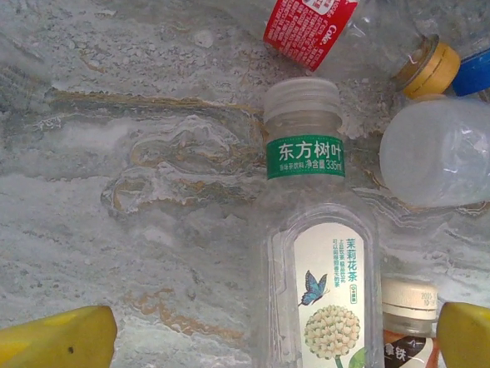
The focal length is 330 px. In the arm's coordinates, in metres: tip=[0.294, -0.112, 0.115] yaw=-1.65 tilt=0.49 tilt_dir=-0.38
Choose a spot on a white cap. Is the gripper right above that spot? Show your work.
White cap: pixel (294, 95)
Where the gripper would land: (256, 282)
Error right in the picture ~ 0.019 m
Error up in the picture ~ 0.088 m
Picture right, in the arm's axes = (cos(yaw), sin(yaw)) = (cos(-1.65), sin(-1.65)) = (-0.079, -0.997)
Picture up, in the arm's axes = (-sin(yaw), cos(yaw)) = (0.997, -0.079)
Move = error right * picture right + error up * picture up = 0.019 * (-0.079, -0.997) + 0.088 * (0.997, -0.079) = (0.086, -0.026) m
Target = tip + move = (0.294, -0.112) + (0.086, -0.026) = (0.380, -0.138) m
Length of the move = sqrt(0.086**2 + (-0.026)**2) = 0.090 m
Lined up (within 0.02 m)? 0.090 >= 0.02, so no
